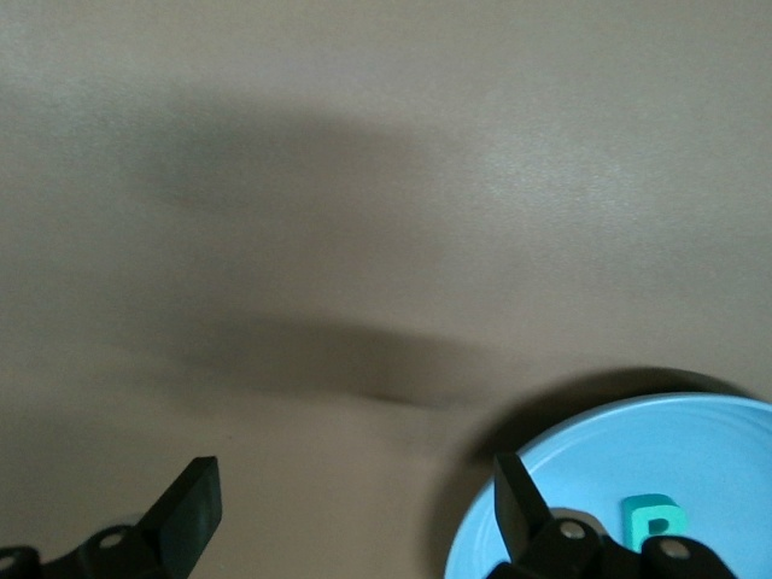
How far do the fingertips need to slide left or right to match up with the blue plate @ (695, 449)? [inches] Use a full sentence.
Laterally, the blue plate @ (695, 449) lies away from the gripper tips by 6.0 in right.
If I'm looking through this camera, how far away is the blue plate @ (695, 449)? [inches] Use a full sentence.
From the lens, the blue plate @ (695, 449) is about 8.3 in away.
